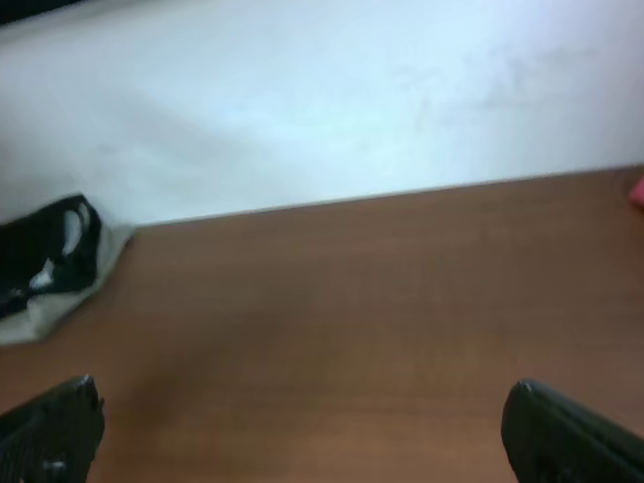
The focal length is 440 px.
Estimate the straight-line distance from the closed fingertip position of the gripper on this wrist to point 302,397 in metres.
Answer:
0.418

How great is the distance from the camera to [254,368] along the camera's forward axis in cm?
53.4

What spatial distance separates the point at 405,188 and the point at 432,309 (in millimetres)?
276

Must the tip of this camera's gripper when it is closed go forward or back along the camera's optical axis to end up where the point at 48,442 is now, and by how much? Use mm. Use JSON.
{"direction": "back", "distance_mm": 22}

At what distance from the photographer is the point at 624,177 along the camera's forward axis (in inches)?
26.28

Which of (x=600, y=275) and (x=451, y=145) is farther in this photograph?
(x=451, y=145)

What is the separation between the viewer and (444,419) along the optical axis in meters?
0.437

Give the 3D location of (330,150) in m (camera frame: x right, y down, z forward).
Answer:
(0.014, -0.152, 0.731)

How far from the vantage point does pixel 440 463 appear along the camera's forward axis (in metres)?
0.405

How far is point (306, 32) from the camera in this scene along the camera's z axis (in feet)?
2.029

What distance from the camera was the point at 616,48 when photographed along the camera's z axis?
58.7 centimetres

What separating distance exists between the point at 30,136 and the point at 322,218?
0.564 meters

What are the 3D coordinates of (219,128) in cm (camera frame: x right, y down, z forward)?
(-17.4, -19.1, 72.7)

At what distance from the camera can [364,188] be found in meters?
0.770

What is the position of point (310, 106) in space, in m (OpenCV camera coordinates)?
(-0.019, -0.213, 0.686)

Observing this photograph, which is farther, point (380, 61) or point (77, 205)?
point (77, 205)

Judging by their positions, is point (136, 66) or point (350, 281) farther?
point (136, 66)

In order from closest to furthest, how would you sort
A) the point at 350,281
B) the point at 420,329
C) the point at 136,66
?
the point at 420,329, the point at 350,281, the point at 136,66

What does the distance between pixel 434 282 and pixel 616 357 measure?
0.688ft

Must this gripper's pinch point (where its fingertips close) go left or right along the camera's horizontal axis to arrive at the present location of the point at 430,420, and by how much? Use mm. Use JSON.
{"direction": "right", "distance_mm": 112}

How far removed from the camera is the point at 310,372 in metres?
0.512

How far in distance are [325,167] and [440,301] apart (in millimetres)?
317

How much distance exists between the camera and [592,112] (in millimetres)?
643

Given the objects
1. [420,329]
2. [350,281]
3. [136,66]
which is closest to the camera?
[420,329]

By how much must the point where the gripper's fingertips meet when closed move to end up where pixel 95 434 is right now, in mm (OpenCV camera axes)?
(-44, 7, -3)

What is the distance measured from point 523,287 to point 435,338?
133mm

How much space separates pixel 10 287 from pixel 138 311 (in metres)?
0.241
